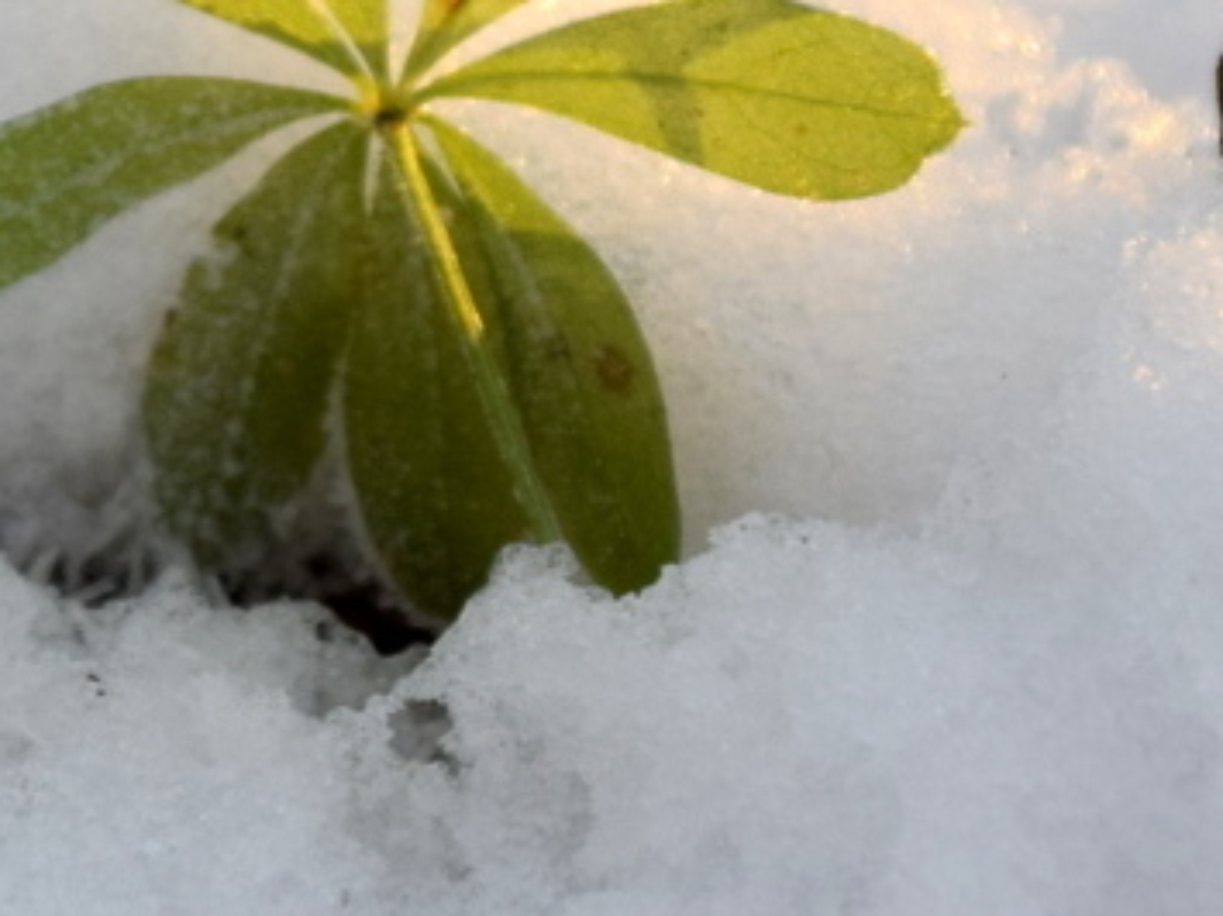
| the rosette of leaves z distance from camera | 0.166 meters |
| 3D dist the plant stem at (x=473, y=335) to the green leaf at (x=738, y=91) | 0.016 meters |
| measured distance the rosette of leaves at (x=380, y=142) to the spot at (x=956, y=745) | 0.040 meters |
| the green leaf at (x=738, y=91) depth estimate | 0.159 meters |
